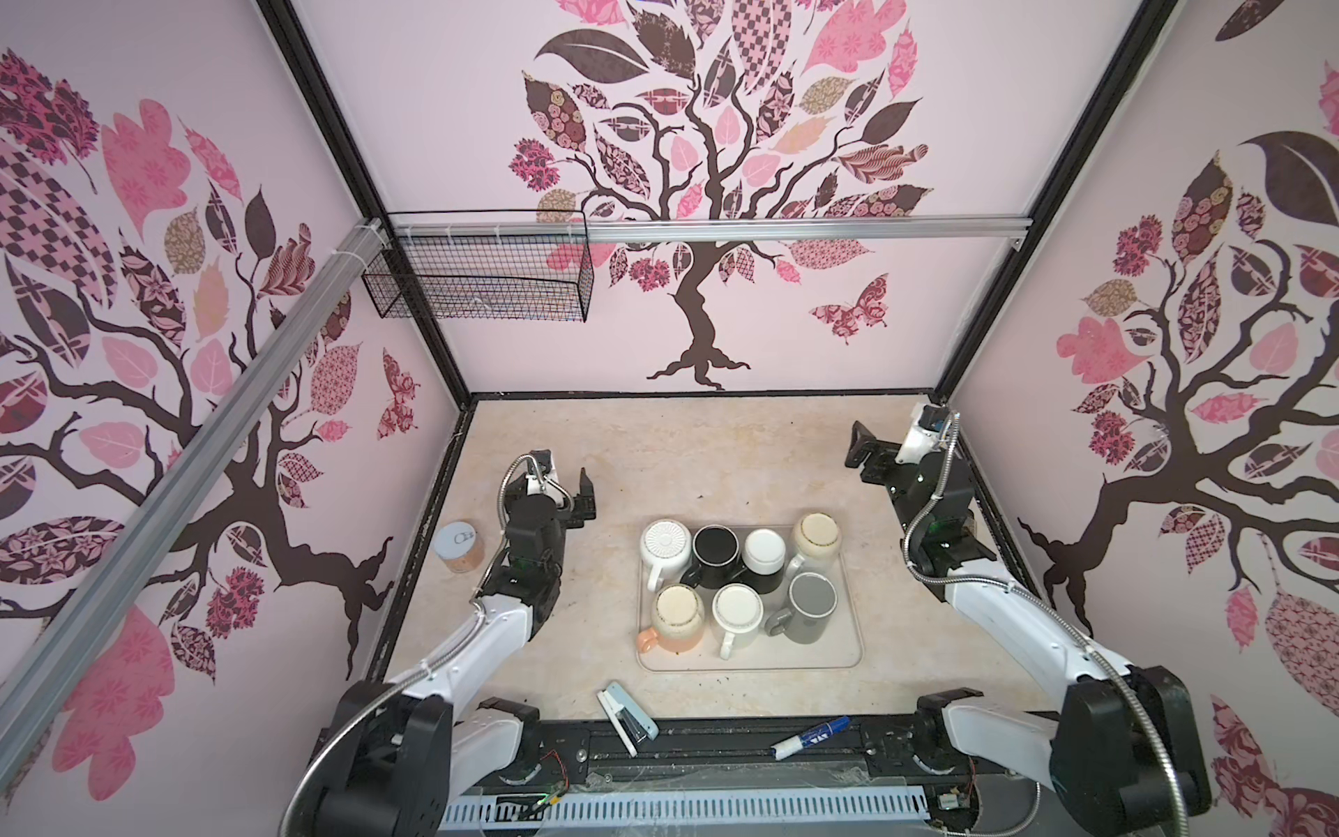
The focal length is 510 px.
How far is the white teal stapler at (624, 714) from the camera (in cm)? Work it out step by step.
Edges: (603, 687), (646, 741)
Physical span ≈ 10.0 cm
Span in pixels = sqrt((646 - 603)^2 + (741 - 687)^2) = 69 px
Distance = focal length * physical span / span in pixels = 510 * 10.0 / 69 = 73.9 cm
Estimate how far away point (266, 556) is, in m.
0.69
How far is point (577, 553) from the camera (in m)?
0.98
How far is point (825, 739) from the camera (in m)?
0.76
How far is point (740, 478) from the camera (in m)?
1.08
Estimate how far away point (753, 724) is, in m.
0.78
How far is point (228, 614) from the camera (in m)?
0.63
